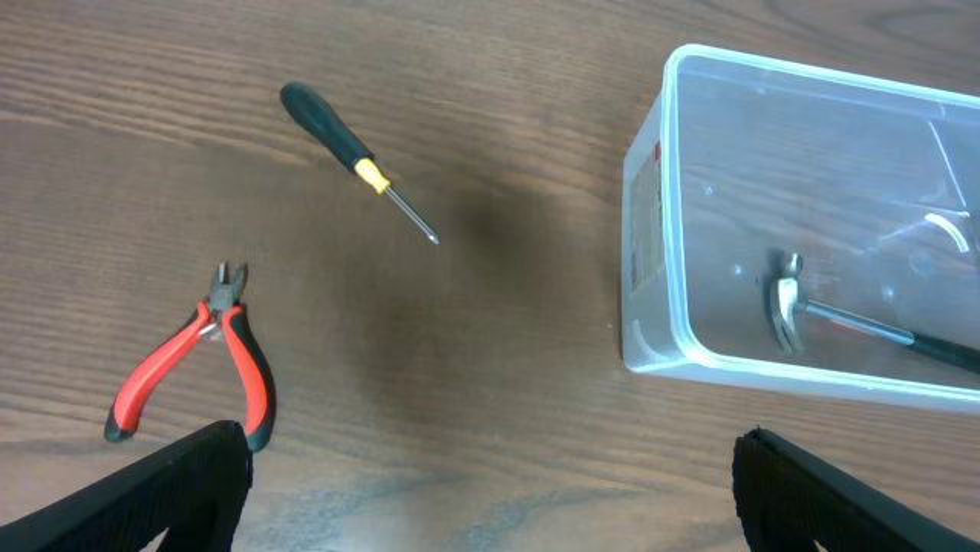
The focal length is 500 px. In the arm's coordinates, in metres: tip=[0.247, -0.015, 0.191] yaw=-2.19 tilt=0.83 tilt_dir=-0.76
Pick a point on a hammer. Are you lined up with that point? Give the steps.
Hammer: pixel (787, 298)
Spot straight below the gripper: (438, 462)
Gap right in the picture ~ 0.235 m
Gap up in the picture ~ 0.108 m
Picture right, in the arm's axes = (cos(yaw), sin(yaw)) = (cos(-2.19), sin(-2.19)) = (-0.580, -0.814)
Picture up, in the arm's axes = (-sin(yaw), cos(yaw)) = (0.814, -0.580)
Move = gap right * picture right + gap up * picture up = 0.235 * (-0.580, -0.814) + 0.108 * (0.814, -0.580) = (-0.048, -0.254) m
Target = tip + move = (0.247, -0.015) + (-0.048, -0.254) = (0.199, -0.269) m
Length of the move = sqrt((-0.048)**2 + (-0.254)**2) = 0.258 m
Lined up (within 0.02 m)? 0.258 >= 0.02, so no
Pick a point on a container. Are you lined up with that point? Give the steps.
Container: pixel (804, 160)
Spot straight below the gripper: (438, 462)
Gap right in the picture ~ 0.261 m
Gap up in the picture ~ 0.212 m
Picture right, in the arm's axes = (cos(yaw), sin(yaw)) = (cos(-2.19), sin(-2.19)) = (-0.580, -0.814)
Picture up, in the arm's axes = (-sin(yaw), cos(yaw)) = (0.814, -0.580)
Move = gap right * picture right + gap up * picture up = 0.261 * (-0.580, -0.814) + 0.212 * (0.814, -0.580) = (0.021, -0.335) m
Target = tip + move = (0.247, -0.015) + (0.021, -0.335) = (0.268, -0.350) m
Length of the move = sqrt(0.021**2 + (-0.335)**2) = 0.336 m
Lined up (within 0.02 m)? 0.336 >= 0.02, so no
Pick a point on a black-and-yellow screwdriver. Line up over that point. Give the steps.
Black-and-yellow screwdriver: pixel (311, 112)
Spot straight below the gripper: (438, 462)
Gap right in the picture ~ -0.096 m
Gap up in the picture ~ 0.221 m
Picture right, in the arm's axes = (cos(yaw), sin(yaw)) = (cos(-2.19), sin(-2.19)) = (-0.580, -0.814)
Picture up, in the arm's axes = (-sin(yaw), cos(yaw)) = (0.814, -0.580)
Move = gap right * picture right + gap up * picture up = -0.096 * (-0.580, -0.814) + 0.221 * (0.814, -0.580) = (0.236, -0.050) m
Target = tip + move = (0.247, -0.015) + (0.236, -0.050) = (0.483, -0.065) m
Length of the move = sqrt(0.236**2 + (-0.050)**2) = 0.241 m
Lined up before moving (within 0.02 m)? 0.241 >= 0.02, so no
